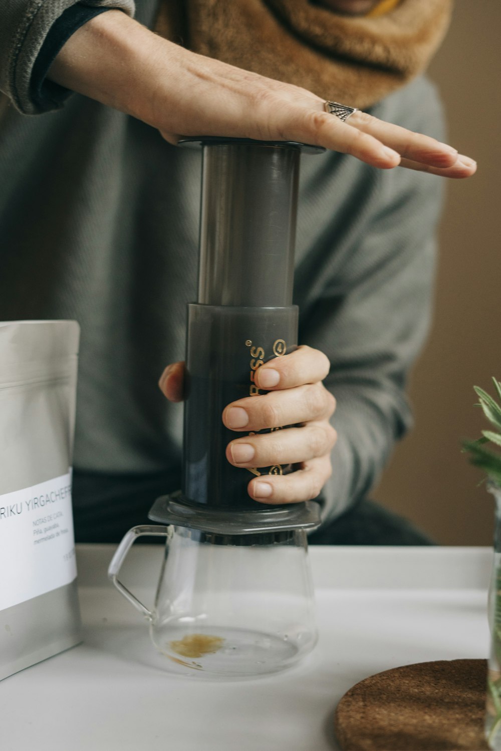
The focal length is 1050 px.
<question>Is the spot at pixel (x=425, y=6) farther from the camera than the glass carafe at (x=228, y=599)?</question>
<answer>Yep</answer>
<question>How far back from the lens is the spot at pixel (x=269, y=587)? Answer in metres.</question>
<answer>Depth: 0.72 metres.</answer>
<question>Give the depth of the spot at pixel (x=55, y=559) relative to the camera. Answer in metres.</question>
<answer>Close to 0.72 metres.</answer>
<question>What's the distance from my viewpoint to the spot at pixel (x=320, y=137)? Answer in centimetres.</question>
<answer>Somewhere near 65 centimetres.</answer>
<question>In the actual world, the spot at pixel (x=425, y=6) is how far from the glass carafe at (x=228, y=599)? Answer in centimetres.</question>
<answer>Somewhere around 67 centimetres.</answer>
